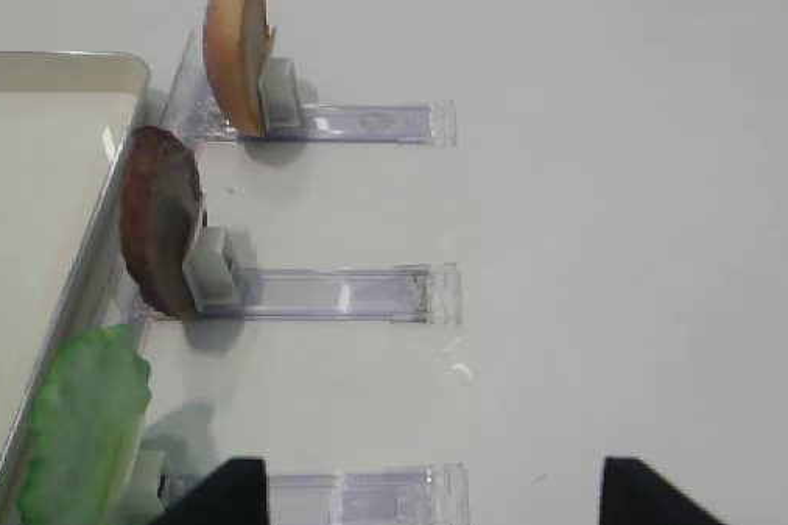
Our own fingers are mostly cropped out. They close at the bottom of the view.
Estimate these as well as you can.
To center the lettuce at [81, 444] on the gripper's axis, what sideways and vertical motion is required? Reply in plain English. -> Shift 124 mm left and 63 mm down.
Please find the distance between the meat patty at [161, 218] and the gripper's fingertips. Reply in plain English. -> It measures 268 mm.
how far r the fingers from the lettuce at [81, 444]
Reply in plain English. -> Around 194 mm to the lettuce at [81, 444].
